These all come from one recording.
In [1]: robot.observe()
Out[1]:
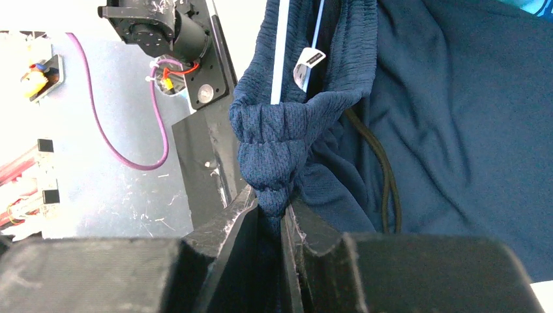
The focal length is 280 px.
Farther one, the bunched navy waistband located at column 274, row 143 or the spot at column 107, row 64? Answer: spot at column 107, row 64
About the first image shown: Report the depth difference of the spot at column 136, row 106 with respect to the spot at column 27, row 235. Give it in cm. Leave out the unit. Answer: -13.8
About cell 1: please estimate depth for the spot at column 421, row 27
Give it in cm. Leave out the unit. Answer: 28.0
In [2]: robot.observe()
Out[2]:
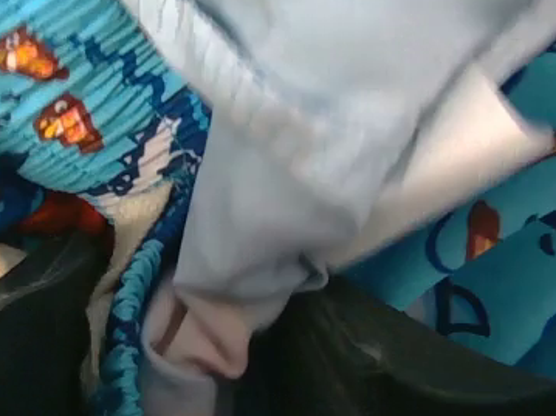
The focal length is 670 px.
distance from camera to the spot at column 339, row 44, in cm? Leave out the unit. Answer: 9.1
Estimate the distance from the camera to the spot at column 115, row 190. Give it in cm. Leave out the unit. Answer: 10.8
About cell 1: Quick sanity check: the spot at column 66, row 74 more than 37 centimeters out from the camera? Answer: yes
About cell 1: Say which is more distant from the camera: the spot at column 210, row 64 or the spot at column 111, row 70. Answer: spot at column 111, row 70
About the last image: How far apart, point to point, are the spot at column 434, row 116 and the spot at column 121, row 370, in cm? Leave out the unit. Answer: 6.1
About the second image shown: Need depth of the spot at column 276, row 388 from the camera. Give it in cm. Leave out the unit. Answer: 12.4
